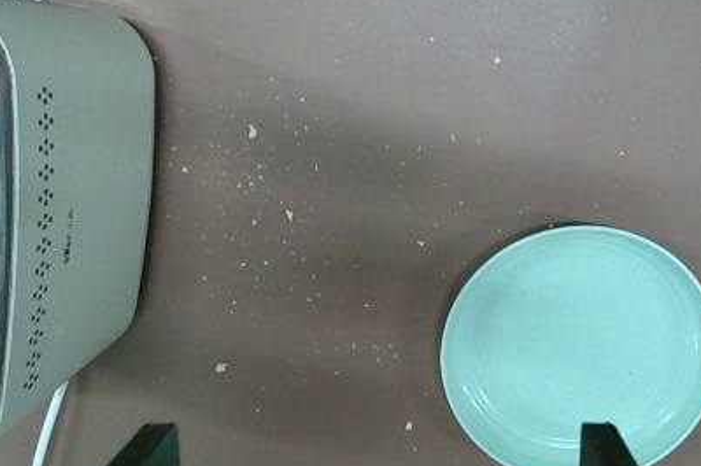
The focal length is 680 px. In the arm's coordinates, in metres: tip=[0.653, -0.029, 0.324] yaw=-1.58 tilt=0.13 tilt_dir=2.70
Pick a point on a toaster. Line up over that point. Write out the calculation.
Toaster: pixel (7, 102)
Where the gripper would land: (435, 173)
Error right in the picture ≈ -0.192 m
Error up in the picture ≈ 0.069 m
Picture right, in the arm's axes = (cos(yaw), sin(yaw)) = (cos(-1.58), sin(-1.58)) = (-0.009, -1.000)
Picture up, in the arm's axes = (-sin(yaw), cos(yaw)) = (1.000, -0.009)
Move = error right * picture right + error up * picture up = -0.192 * (-0.009, -1.000) + 0.069 * (1.000, -0.009) = (0.071, 0.191) m
Goal = tip + move = (0.653, -0.029) + (0.071, 0.191) = (0.724, 0.162) m
Distance to move = sqrt(0.071^2 + 0.191^2) = 0.204 m
Lined up to begin with (within 0.02 m)? 0.204 >= 0.02, so no
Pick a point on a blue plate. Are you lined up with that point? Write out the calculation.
Blue plate: pixel (584, 323)
Where the gripper would land: (435, 173)
Error right in the picture ≈ 0.108 m
Error up in the picture ≈ -0.112 m
Picture right, in the arm's axes = (cos(yaw), sin(yaw)) = (cos(-1.58), sin(-1.58)) = (-0.009, -1.000)
Picture up, in the arm's axes = (-sin(yaw), cos(yaw)) = (1.000, -0.009)
Move = error right * picture right + error up * picture up = 0.108 * (-0.009, -1.000) + (-0.112) * (1.000, -0.009) = (-0.113, -0.107) m
Goal = tip + move = (0.653, -0.029) + (-0.113, -0.107) = (0.540, -0.136) m
Distance to move = sqrt((-0.113)^2 + (-0.107)^2) = 0.156 m
Lined up (within 0.02 m)? 0.156 >= 0.02, so no
